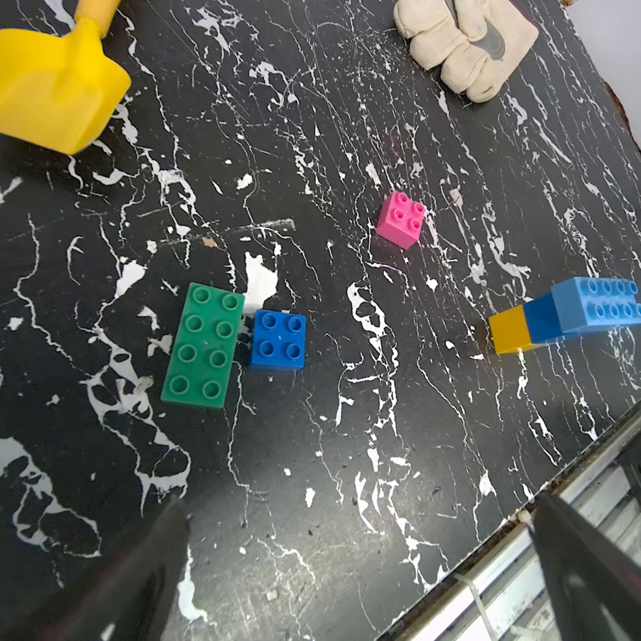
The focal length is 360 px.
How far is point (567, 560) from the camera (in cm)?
8.4
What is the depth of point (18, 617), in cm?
15.6
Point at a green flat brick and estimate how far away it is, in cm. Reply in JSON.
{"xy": [203, 344], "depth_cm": 20.0}
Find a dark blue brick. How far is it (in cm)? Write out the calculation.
Pixel: (278, 338)
Edges: (253, 338), (305, 342)
Size in pixels = √((305 − 253)² + (342 − 338)²) = 52 px
Actual size ≈ 3.1 cm
Distance from the camera = focal length × actual size ÷ size in pixels = 360 × 3.1 ÷ 52 = 21.5 cm
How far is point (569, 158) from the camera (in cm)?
46.5
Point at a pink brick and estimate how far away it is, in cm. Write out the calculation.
Pixel: (401, 218)
Edges: (389, 241), (412, 200)
Size in pixels = √((412 − 389)² + (241 − 200)²) = 47 px
Actual size ≈ 3.7 cm
Distance from the camera = focal length × actual size ÷ size in pixels = 360 × 3.7 ÷ 47 = 28.3 cm
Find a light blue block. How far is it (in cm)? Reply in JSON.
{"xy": [564, 314], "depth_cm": 24.2}
